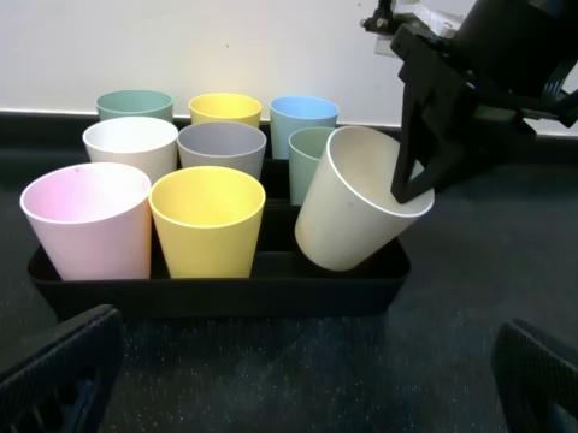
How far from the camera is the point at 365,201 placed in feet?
0.713

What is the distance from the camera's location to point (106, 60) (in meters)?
0.426

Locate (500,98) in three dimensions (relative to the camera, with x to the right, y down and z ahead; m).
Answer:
(0.095, -0.053, 0.175)

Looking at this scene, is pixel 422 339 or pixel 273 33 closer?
pixel 422 339

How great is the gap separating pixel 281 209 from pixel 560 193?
0.399m

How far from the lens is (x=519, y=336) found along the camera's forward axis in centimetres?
8.6

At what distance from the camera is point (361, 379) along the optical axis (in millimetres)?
250

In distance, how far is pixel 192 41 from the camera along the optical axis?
1.383 ft

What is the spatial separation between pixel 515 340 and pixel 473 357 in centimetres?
21.1

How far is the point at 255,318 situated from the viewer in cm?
28.5

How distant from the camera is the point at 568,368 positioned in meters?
0.072

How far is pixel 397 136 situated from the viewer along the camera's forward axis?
19.53 inches

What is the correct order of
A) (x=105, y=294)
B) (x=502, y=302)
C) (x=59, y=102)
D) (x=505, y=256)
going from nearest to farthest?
(x=105, y=294), (x=502, y=302), (x=505, y=256), (x=59, y=102)

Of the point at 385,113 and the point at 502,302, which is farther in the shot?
the point at 385,113

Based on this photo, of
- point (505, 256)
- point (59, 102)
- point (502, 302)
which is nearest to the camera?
point (502, 302)

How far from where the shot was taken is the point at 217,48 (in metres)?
0.429

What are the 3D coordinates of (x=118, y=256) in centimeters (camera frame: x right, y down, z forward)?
(-10.8, 2.6, 24.6)

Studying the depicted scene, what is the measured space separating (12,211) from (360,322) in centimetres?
34.1

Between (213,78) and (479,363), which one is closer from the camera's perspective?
(479,363)

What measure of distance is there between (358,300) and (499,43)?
178mm

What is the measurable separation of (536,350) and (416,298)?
24.3 centimetres

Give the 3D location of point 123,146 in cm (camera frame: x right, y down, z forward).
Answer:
(-14.8, -6.3, 34.8)

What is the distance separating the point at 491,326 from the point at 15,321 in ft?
1.133
